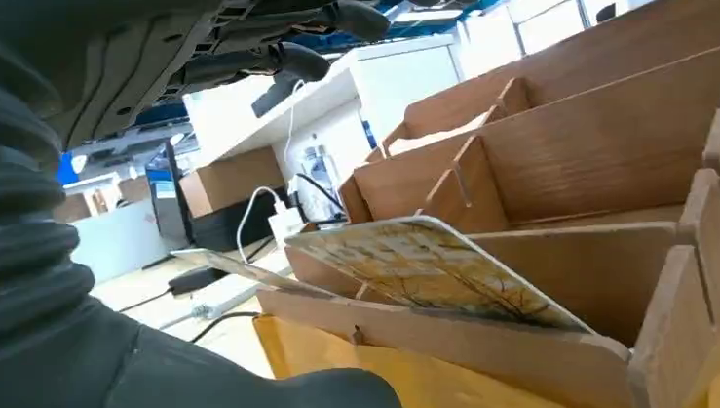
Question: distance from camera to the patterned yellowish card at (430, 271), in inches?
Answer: Around 3.6 inches.

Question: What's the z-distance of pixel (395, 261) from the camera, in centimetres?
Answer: The camera is 9.3 centimetres from pixel (395, 261).

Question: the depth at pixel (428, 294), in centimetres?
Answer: Pixel (428, 294) sits about 11.0 centimetres away.

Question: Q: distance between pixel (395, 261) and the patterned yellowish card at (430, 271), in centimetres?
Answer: Estimated: 0.8 centimetres.

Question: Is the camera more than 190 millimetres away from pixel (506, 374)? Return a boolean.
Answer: False

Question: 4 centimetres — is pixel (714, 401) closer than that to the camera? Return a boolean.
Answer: False

